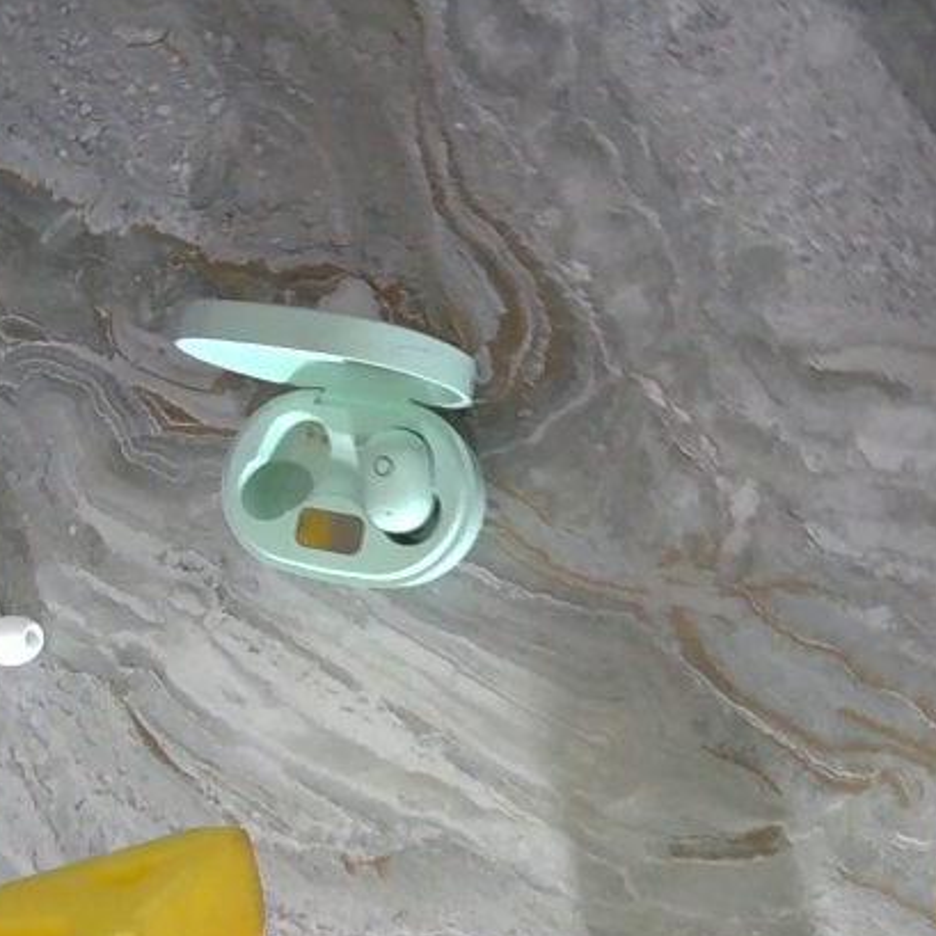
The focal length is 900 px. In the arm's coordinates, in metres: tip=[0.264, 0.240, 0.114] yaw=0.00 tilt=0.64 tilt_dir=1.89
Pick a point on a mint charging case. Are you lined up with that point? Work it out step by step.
Mint charging case: pixel (296, 470)
Going straight down, the gripper lands at: (707, 768)
Gap right in the image ~ -0.085 m
Gap up in the image ~ 0.065 m
Image right, in the arm's axes = (cos(yaw), sin(yaw)) = (cos(0.00), sin(0.00)) = (1.000, 0.000)
Image up, in the arm's axes = (-sin(yaw), cos(yaw)) = (0.000, 1.000)
Move = gap right * image right + gap up * image up = -0.085 * (1.000, 0.000) + 0.065 * (0.000, 1.000) = (-0.085, 0.065) m
Goal = tip + move = (0.264, 0.240) + (-0.085, 0.065) = (0.179, 0.305) m
Distance to move = sqrt((-0.085)**2 + 0.065**2) = 0.107 m
Lined up (within 0.02 m)? 0.107 >= 0.02, so no
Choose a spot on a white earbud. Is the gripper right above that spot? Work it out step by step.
White earbud: pixel (397, 463)
Going straight down, the gripper lands at: (707, 768)
Gap right in the image ~ -0.058 m
Gap up in the image ~ 0.063 m
Image right, in the arm's axes = (cos(yaw), sin(yaw)) = (cos(0.00), sin(0.00)) = (1.000, 0.000)
Image up, in the arm's axes = (-sin(yaw), cos(yaw)) = (0.000, 1.000)
Move = gap right * image right + gap up * image up = -0.058 * (1.000, 0.000) + 0.063 * (0.000, 1.000) = (-0.058, 0.063) m
Goal = tip + move = (0.264, 0.240) + (-0.058, 0.063) = (0.206, 0.303) m
Distance to move = sqrt((-0.058)**2 + 0.063**2) = 0.086 m
Lined up (within 0.02 m)? 0.086 >= 0.02, so no
